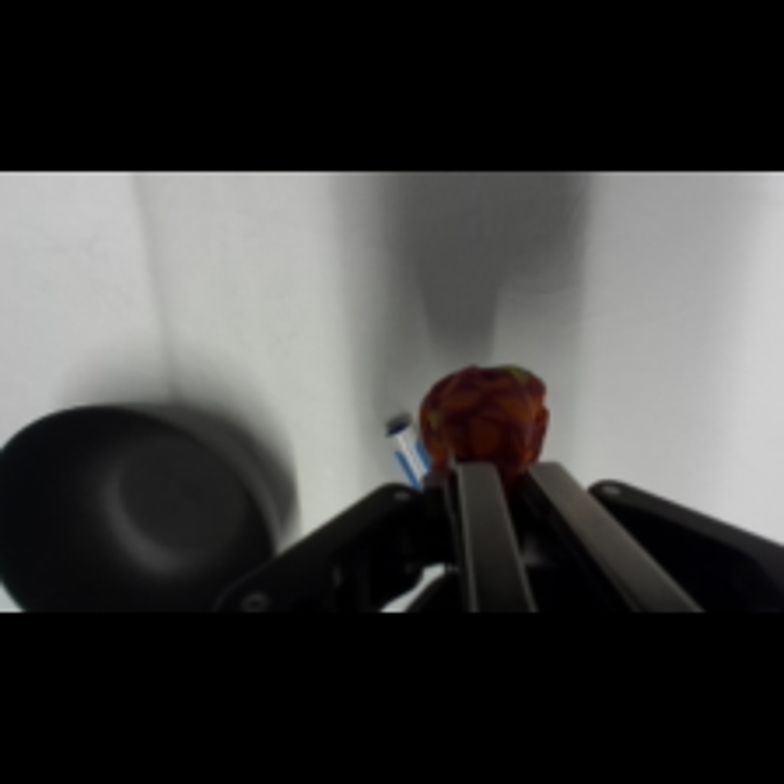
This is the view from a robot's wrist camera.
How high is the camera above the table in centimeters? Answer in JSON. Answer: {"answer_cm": 26.7}
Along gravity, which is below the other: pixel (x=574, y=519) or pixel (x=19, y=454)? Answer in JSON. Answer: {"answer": "pixel (x=19, y=454)"}
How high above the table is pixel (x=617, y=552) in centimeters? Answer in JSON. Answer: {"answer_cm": 19.4}
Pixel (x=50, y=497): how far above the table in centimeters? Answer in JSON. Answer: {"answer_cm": 3.2}
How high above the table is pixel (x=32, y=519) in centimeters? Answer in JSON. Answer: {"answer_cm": 4.1}
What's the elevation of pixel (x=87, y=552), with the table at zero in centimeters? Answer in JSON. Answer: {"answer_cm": 2.3}
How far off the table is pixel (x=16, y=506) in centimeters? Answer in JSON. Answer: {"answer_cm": 4.7}
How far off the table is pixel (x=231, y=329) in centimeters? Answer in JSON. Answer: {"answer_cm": 0.0}
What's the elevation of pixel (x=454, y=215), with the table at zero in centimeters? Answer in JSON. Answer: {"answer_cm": 0.0}
